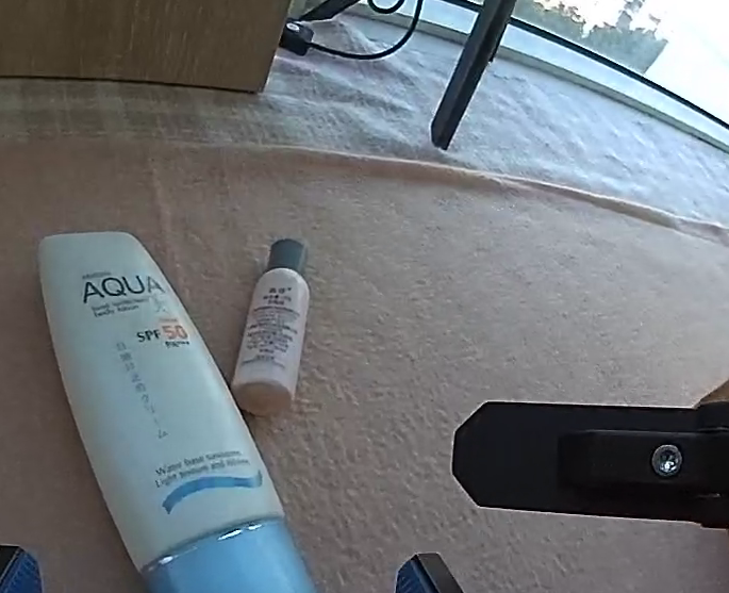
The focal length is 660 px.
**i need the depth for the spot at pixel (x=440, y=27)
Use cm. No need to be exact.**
52 centimetres

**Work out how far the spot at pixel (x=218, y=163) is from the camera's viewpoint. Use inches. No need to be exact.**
11 inches

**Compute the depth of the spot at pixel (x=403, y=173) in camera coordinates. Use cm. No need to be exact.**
35 centimetres

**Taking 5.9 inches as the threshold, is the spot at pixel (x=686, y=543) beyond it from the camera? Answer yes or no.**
Yes

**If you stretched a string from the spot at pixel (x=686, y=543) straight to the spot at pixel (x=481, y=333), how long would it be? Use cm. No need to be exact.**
15 centimetres

